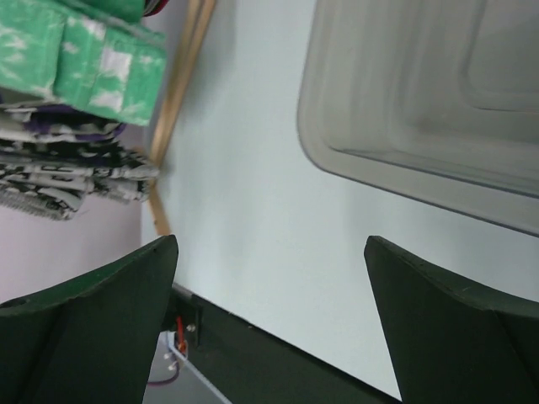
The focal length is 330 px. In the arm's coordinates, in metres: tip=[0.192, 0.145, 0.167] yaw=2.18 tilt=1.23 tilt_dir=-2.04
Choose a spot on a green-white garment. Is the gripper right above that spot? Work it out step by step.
Green-white garment: at (72, 54)
Going straight down, the gripper lands at: (443, 232)
Gap right in the image ≈ -0.296 m
Gap up in the image ≈ 0.199 m
Image right, in the arm's axes = (cos(yaw), sin(yaw)) = (cos(2.18), sin(2.18)) = (-0.572, 0.820)
Image up, in the arm's axes = (-sin(yaw), cos(yaw)) = (-0.820, -0.572)
Move = gap right · image right + gap up · image up = -0.296 · (-0.572, 0.820) + 0.199 · (-0.820, -0.572) = (0.006, -0.357) m
Goal = tip + move = (0.192, 0.145) + (0.006, -0.357) = (0.198, -0.212) m
Distance to move = √(0.006² + (-0.357)²) = 0.357 m
Lined up (within 0.02 m)? 0.357 ≥ 0.02, so no
